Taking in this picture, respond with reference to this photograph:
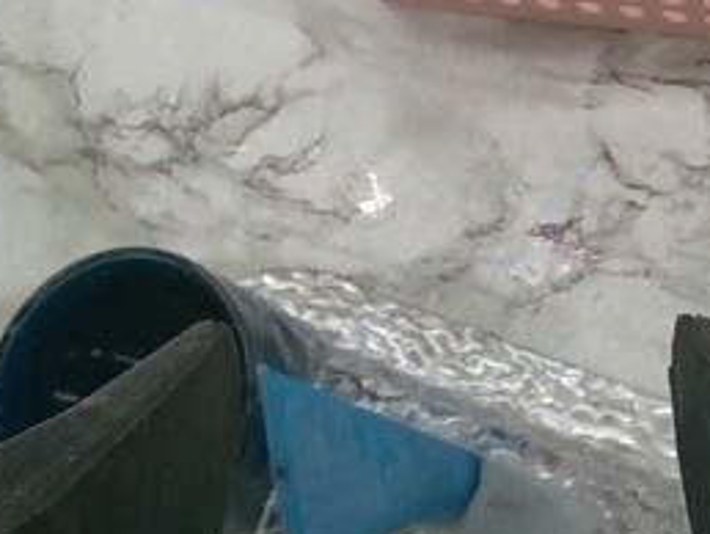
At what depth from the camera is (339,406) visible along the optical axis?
0.258 m

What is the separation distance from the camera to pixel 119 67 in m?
0.457

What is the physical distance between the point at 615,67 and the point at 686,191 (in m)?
0.054

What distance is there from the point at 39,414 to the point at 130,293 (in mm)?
46

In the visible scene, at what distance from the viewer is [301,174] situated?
418 millimetres

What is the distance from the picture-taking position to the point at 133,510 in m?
0.110

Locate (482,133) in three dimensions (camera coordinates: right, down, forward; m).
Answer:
(0.048, -0.049, 0.395)

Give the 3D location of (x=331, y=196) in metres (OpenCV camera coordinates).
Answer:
(-0.008, -0.027, 0.412)

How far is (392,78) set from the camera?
1.354 ft

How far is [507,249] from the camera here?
0.384m

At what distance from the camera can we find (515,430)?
0.368 m

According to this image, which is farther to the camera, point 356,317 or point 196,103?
point 196,103

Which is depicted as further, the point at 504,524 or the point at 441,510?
the point at 441,510

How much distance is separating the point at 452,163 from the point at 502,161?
0.062 feet

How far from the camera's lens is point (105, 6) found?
0.465 m

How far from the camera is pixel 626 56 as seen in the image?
38.2 cm

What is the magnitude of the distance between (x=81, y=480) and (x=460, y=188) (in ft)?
1.007

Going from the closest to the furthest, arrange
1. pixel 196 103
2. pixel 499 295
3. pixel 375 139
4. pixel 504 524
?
pixel 504 524 → pixel 499 295 → pixel 375 139 → pixel 196 103

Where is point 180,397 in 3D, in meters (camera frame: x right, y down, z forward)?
(-0.019, 0.014, 0.124)

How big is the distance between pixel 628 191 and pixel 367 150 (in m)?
0.101

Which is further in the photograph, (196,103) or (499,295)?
(196,103)

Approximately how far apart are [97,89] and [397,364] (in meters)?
0.176

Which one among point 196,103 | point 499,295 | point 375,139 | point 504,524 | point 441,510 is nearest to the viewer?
point 504,524
